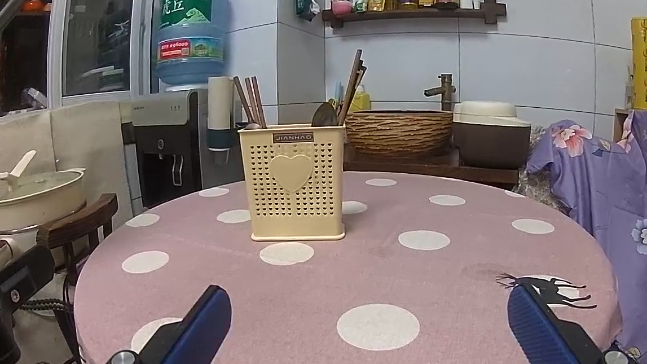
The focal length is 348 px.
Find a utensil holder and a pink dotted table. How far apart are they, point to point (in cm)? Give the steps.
Utensil holder: pixel (298, 185), depth ≈ 45.6 cm
Pink dotted table: pixel (425, 275), depth ≈ 37.9 cm
Offset in the image plane ≈ 18.8 cm
Depth offset = 45.6 - 37.9 = 7.7 cm
Straight-line distance = sqrt(offset in the image plane^2 + depth offset^2) = sqrt(18.8^2 + 7.7^2) = 20.3 cm
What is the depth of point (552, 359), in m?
0.075
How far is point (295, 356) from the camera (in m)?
0.247
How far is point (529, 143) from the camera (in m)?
0.945
